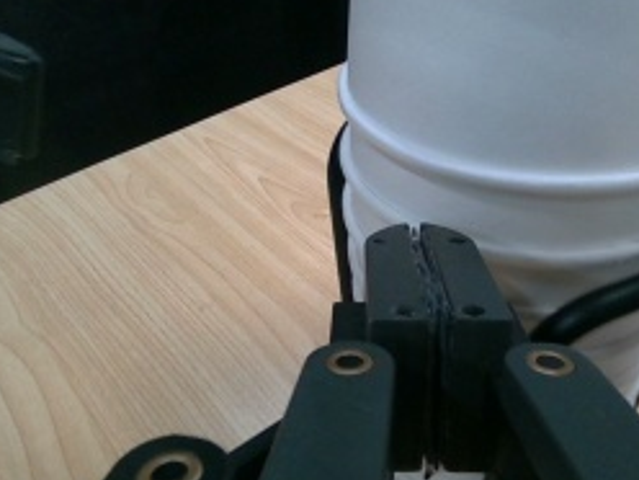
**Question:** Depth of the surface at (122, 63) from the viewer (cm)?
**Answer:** 110.5

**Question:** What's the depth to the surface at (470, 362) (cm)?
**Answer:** 7.2

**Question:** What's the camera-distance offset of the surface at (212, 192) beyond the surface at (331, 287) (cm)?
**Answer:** 7.9

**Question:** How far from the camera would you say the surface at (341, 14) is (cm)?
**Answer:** 136.5

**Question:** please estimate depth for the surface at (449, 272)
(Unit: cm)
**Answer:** 7.9

